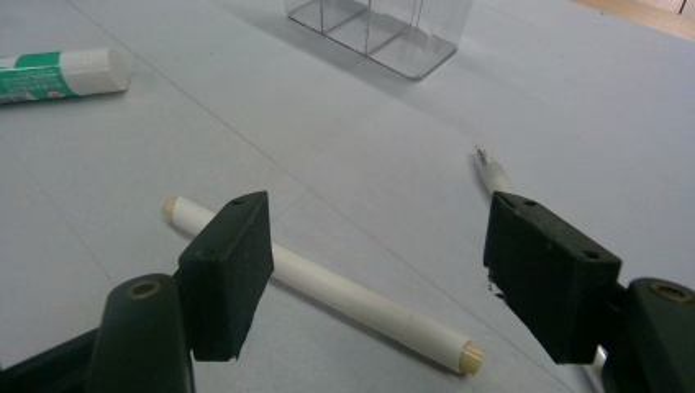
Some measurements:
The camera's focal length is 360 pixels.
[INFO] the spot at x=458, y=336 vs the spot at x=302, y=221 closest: The spot at x=458, y=336
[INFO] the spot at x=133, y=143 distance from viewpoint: 7.8 inches
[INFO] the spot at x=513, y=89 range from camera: 9.3 inches
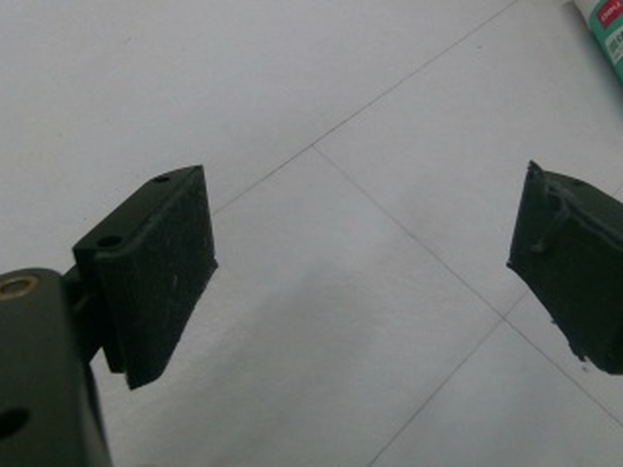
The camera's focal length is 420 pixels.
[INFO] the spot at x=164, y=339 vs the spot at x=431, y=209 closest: The spot at x=164, y=339
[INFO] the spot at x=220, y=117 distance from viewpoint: 6.7 inches
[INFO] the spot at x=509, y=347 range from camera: 5.0 inches
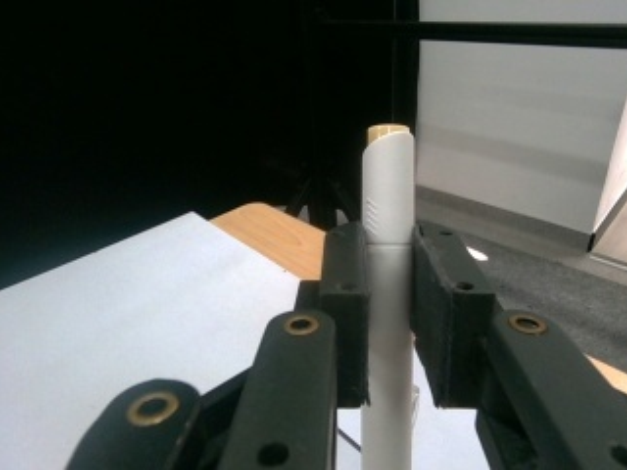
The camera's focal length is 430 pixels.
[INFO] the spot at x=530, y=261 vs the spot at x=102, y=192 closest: The spot at x=102, y=192
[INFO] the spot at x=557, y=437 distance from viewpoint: 1.8 inches
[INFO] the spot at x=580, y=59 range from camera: 47.1 inches
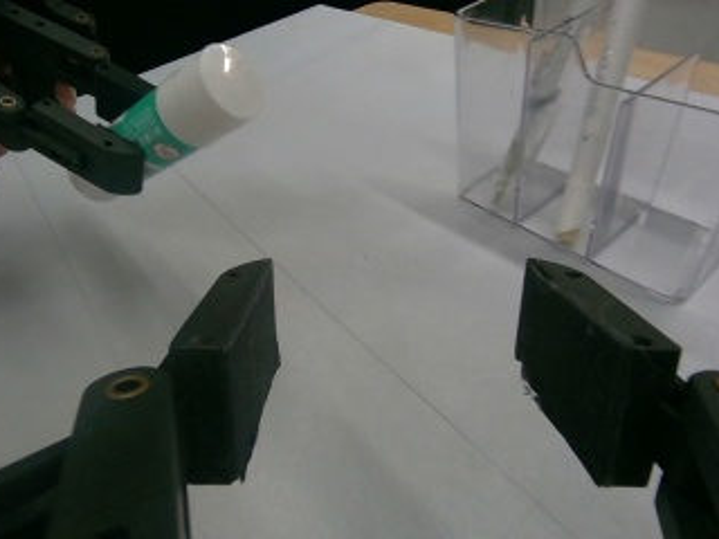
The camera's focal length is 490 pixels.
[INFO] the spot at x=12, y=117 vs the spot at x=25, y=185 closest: The spot at x=12, y=117
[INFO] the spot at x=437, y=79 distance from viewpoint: 16.0 inches
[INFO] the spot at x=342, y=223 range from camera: 11.2 inches
